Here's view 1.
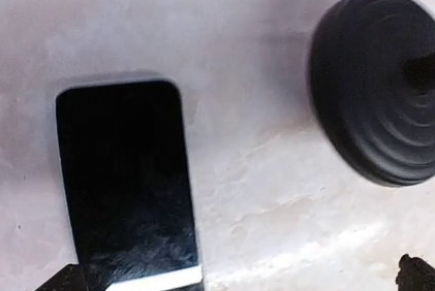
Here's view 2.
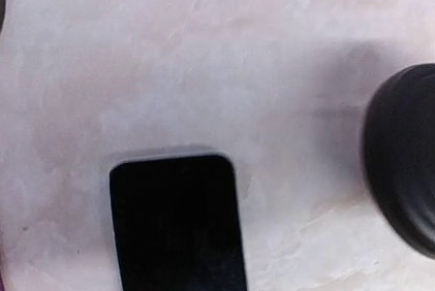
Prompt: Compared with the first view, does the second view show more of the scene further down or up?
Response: Up.

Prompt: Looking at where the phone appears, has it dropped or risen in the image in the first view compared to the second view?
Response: Risen.

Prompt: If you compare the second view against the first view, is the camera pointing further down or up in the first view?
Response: Down.

